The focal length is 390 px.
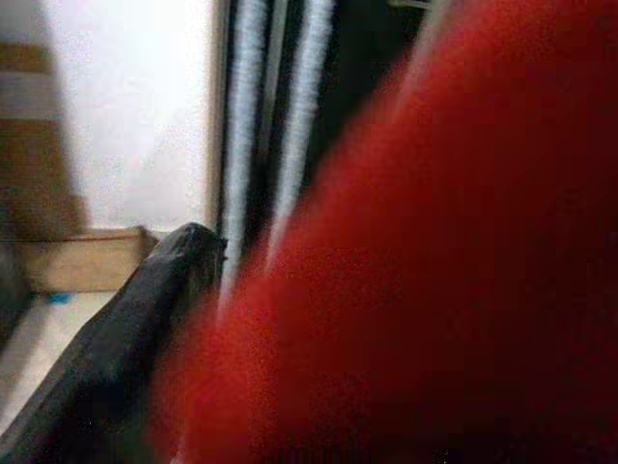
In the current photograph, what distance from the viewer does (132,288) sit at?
69 millimetres

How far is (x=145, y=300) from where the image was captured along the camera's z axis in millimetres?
66

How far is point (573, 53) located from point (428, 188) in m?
0.029

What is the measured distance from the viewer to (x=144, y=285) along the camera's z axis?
69 mm

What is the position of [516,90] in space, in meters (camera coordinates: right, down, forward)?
(0.032, -0.022, 0.060)

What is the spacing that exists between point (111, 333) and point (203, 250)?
0.100 ft

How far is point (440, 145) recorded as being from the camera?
0.202ft

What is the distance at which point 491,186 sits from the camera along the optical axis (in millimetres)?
62

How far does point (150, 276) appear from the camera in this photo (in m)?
0.072

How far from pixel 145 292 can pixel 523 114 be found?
0.068 meters

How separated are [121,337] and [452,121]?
0.200 ft

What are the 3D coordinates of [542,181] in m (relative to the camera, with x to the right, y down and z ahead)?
(0.037, -0.008, 0.062)

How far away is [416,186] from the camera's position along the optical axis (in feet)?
0.204

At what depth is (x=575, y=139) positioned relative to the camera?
60 millimetres

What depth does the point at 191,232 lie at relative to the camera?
9.3 centimetres

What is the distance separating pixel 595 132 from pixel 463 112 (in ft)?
0.066

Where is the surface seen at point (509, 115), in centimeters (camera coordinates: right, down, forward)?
(3.1, -1.8, 6.1)
